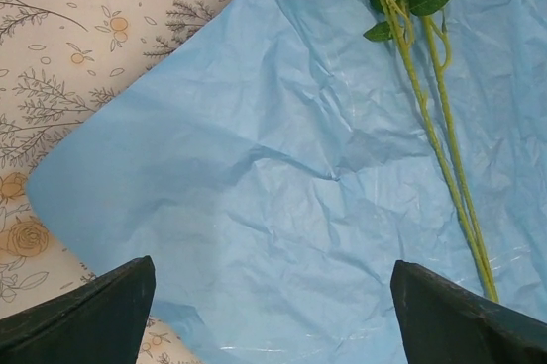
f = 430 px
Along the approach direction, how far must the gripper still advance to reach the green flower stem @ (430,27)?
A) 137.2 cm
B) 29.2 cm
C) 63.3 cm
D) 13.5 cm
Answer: B)
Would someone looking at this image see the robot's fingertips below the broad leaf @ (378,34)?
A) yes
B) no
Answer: A)
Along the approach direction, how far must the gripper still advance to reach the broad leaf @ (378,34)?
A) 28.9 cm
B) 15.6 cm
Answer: A)
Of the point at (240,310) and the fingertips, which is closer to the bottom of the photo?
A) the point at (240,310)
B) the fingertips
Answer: A)
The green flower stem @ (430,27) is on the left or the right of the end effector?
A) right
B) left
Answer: A)
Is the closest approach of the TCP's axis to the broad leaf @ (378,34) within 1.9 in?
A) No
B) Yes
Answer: A)
